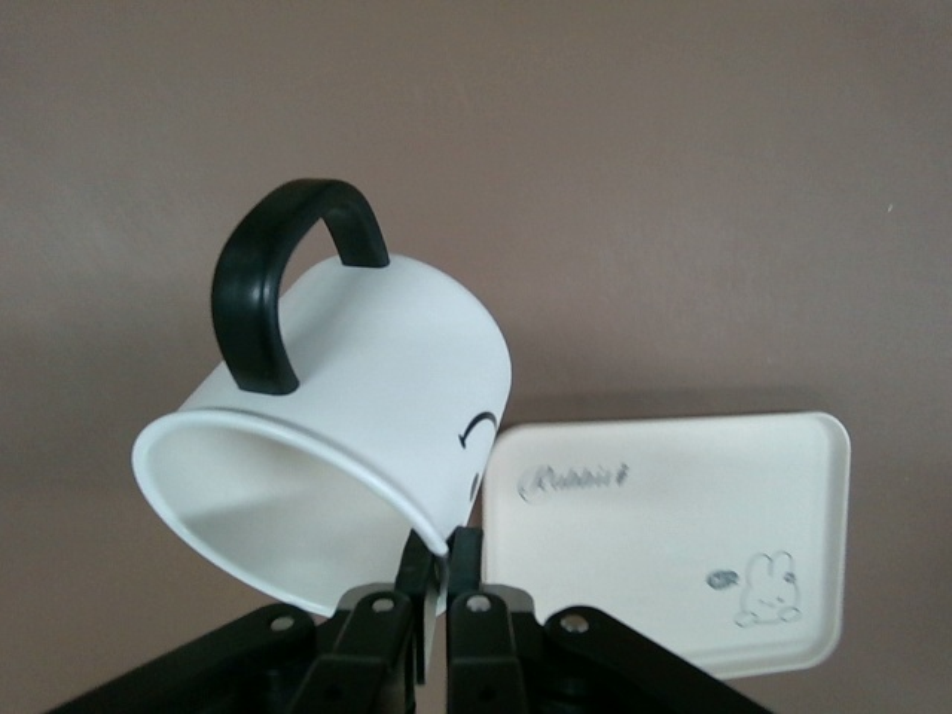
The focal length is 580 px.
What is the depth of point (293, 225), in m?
0.135
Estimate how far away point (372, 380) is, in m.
0.148
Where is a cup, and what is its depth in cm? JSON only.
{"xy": [338, 432], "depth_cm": 13.5}
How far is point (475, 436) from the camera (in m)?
0.165
